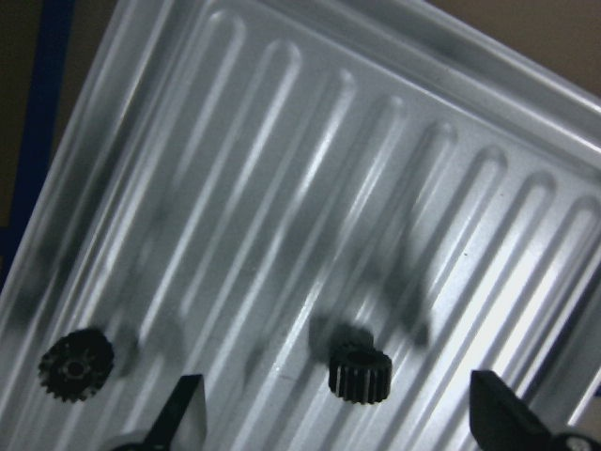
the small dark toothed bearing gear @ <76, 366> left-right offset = Left 86 mm.
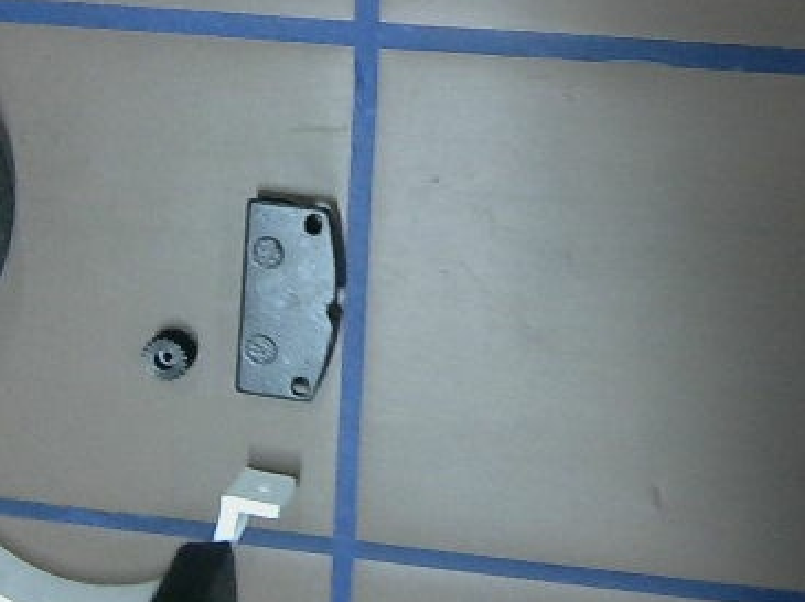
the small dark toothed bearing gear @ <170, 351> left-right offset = Left 142 mm.
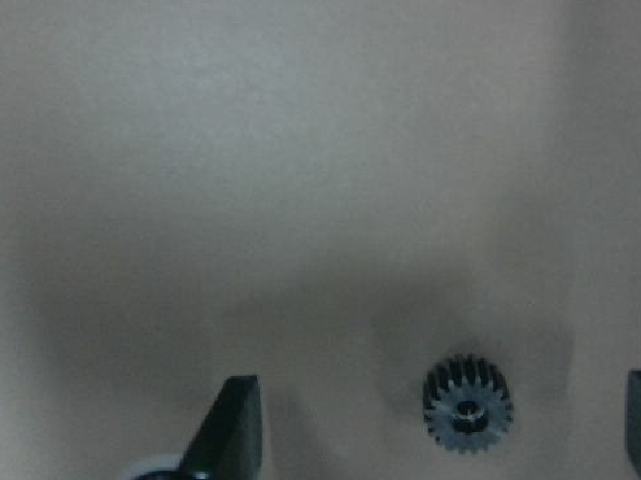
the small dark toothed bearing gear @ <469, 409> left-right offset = Right 7 mm.
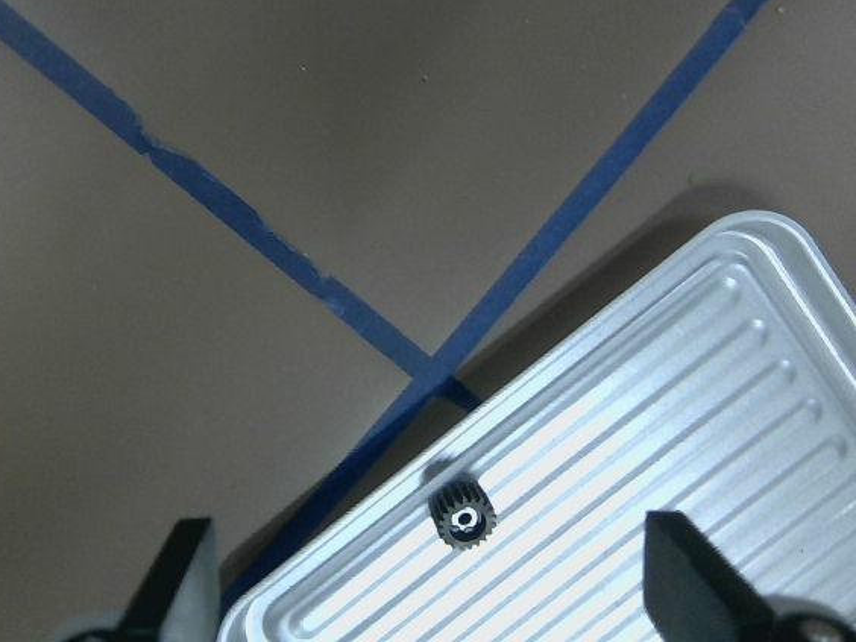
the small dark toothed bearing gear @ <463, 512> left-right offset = Right 20 mm.
